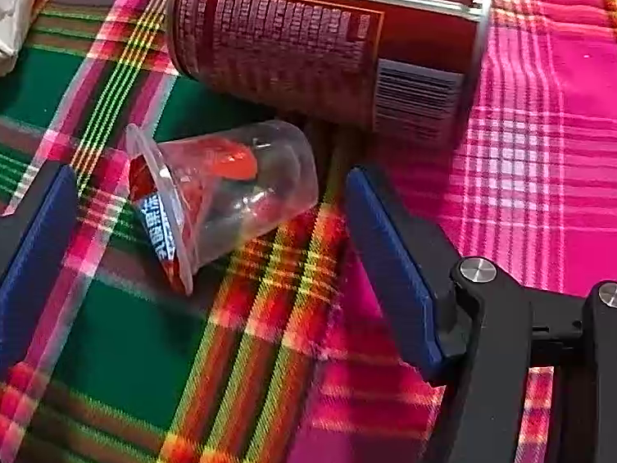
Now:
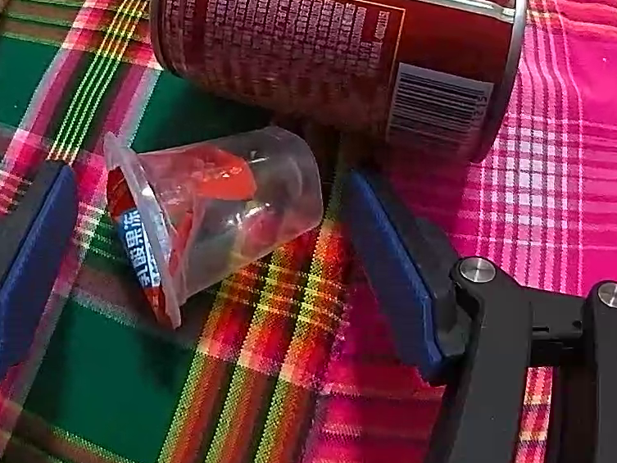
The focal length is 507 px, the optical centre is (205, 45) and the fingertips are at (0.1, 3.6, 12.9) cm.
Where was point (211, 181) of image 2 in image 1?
[219, 164]
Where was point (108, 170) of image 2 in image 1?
[130, 161]
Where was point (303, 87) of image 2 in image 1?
[299, 83]
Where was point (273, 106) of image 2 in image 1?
[275, 103]
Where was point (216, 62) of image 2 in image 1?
[224, 64]
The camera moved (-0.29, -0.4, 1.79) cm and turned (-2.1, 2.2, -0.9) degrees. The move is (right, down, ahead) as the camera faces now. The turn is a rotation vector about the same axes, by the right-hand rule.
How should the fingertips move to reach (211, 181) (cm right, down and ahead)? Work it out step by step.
Same point in image 1: (219, 164)
Lens distortion: small
Corrected for the turn = (219, 164) rotated by (2.1, -2.2, 0.9) degrees = (198, 145)
Disparity in y = 145 − 181 = -36 px
Pixels from centre = 145 − 45 = 100 px
Depth = (focal length × move down − pixels from centre × move ahead) / disparity = (507 × (-0.4) − 100 × 1.79) / (-36) = (-202.8 − 179) / (-36) = -381.8 / (-36) = 10.6 cm
Right of the camera = (x − centre x) × depth / focal length = (211 − 205) × 10.6 / 507 = 0.1 cm
Down from the camera = (y − centre y) × depth / focal length = (181 − 45) × 10.6 / 507 = 2.8 cm
Offset = (right, down, depth) − fingertips = (0.1, 2.8, 10.6) − (0.1, 3.6, 12.9) = (0.0, -0.8, -2.3) cm
Would the fingertips close on that exact spot? maybe
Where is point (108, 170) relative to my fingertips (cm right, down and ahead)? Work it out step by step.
Same point in image 1: (130, 161)
Lens distortion: small
Corrected for the turn = (130, 161) rotated by (2.1, -2.2, 0.9) degrees = (109, 141)
Disparity in y = 141 − 170 = -29 px
Pixels from centre = 141 − 45 = 96 px
Depth = (focal length × move down − pixels from centre × move ahead) / disparity = (507 × (-0.4) − 96 × 1.79) / (-29) = (-202.8 − 171.84) / (-29) = -374.64 / (-29) = 12.9 cm
Right of the camera = (x − centre x) × depth / focal length = (108 − 205) × 12.9 / 507 = -2.5 cm
Down from the camera = (y − centre y) × depth / focal length = (170 − 45) × 12.9 / 507 = 3.2 cm
Offset = (right, down, depth) − fingertips = (-2.5, 3.2, 12.9) − (0.1, 3.6, 12.9) = (-2.6, -0.4, 0.0) cm
Would the fingertips close on that exact spot? maybe
